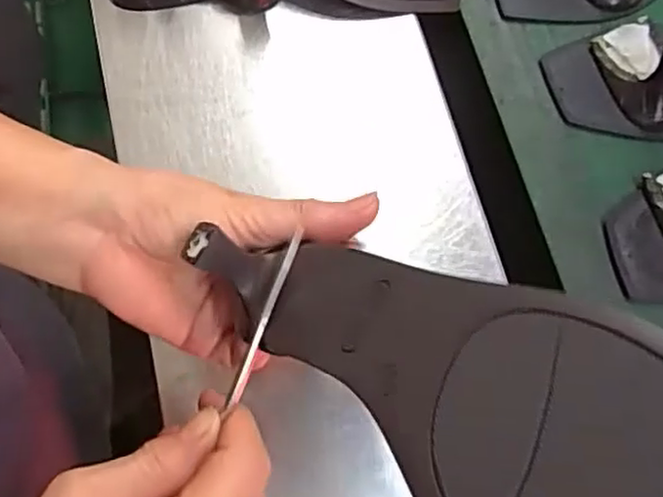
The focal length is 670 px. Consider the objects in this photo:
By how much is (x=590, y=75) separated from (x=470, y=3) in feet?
0.294

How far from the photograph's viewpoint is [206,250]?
25.3cm

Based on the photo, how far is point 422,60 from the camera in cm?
41.2

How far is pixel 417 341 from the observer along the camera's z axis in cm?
21.0

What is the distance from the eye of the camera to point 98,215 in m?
0.272

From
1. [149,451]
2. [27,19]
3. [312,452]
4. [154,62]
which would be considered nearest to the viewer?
[149,451]

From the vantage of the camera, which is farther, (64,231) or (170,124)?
(170,124)

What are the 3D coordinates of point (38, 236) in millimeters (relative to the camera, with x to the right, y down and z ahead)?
(-125, -6, 277)

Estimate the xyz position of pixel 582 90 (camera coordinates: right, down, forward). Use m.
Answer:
(0.158, -0.101, 0.424)

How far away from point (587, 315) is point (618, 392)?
0.83 inches

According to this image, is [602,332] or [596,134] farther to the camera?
[596,134]

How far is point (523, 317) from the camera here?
197mm

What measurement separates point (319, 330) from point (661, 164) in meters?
0.284

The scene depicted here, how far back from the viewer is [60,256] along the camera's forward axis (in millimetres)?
279

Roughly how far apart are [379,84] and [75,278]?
0.747ft

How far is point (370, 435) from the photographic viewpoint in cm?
35.1

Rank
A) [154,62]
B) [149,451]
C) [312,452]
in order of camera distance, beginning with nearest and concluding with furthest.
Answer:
[149,451], [312,452], [154,62]

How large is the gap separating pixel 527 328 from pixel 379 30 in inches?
10.81

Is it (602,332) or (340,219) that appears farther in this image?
(340,219)

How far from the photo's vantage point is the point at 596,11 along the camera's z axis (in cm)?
43.8

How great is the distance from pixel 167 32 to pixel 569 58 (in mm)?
258

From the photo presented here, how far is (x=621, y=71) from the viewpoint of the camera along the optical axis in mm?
424

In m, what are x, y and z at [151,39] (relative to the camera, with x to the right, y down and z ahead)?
(-0.113, -0.131, 0.400)
